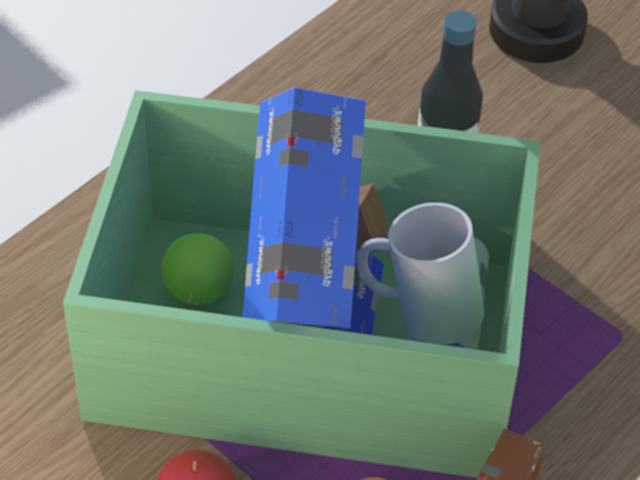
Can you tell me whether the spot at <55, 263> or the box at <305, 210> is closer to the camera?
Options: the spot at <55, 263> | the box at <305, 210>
the box at <305, 210>
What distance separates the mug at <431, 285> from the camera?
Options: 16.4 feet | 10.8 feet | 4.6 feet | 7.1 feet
4.6 feet
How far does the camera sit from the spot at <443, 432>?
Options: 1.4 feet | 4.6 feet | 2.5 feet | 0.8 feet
4.6 feet
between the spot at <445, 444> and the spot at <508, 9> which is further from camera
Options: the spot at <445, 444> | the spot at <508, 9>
the spot at <508, 9>
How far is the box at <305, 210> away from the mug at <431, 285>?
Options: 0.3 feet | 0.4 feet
0.4 feet
